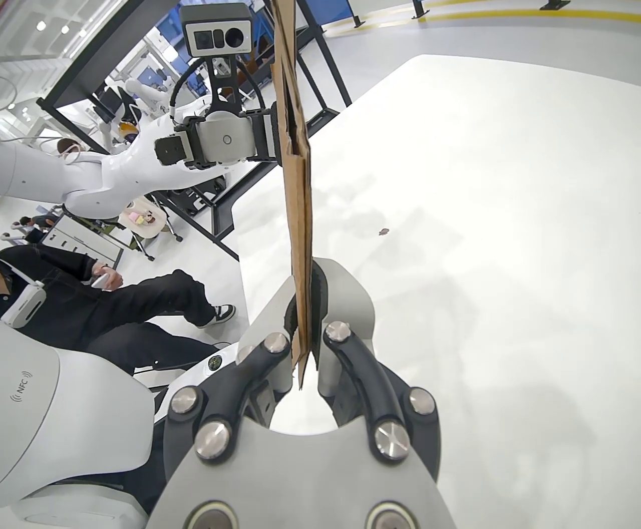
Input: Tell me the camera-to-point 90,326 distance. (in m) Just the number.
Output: 0.839
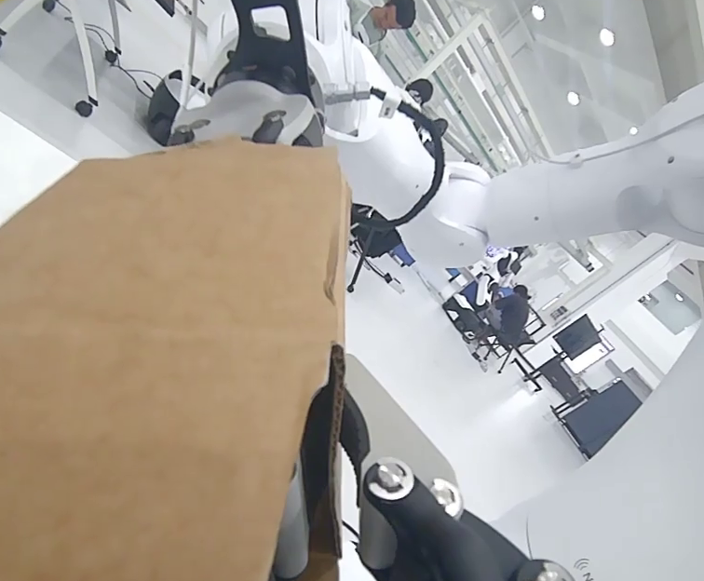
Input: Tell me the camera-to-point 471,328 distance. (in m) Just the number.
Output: 5.227
